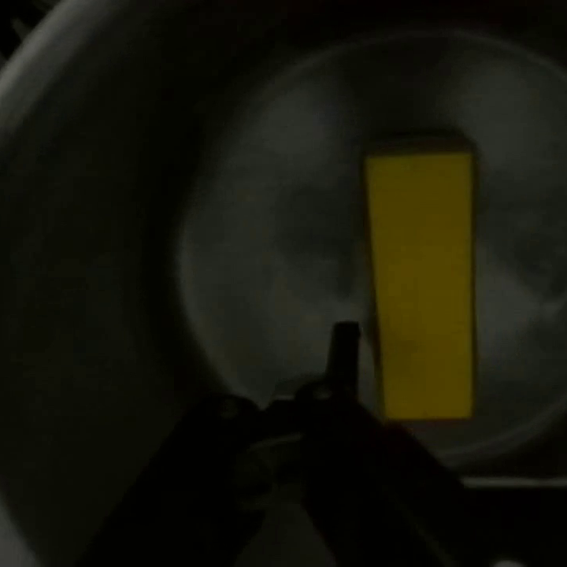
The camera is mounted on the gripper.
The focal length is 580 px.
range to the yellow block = 152 mm
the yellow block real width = 28 mm
